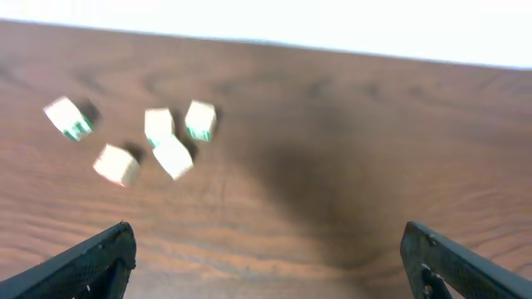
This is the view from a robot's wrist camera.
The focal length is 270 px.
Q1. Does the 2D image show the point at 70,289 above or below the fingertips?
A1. below

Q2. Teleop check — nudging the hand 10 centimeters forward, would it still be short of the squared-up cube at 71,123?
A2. yes

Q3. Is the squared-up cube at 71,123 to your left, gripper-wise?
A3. yes

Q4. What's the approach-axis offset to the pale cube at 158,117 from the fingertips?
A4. 0.256 meters

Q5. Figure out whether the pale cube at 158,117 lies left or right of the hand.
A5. left

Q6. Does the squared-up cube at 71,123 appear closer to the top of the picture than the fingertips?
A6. yes

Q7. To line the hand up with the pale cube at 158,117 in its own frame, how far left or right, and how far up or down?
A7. left: 0.136 meters, then down: 0.036 meters

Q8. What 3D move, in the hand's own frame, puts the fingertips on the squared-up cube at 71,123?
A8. left: 0.236 meters, then down: 0.036 meters, then forward: 0.235 meters

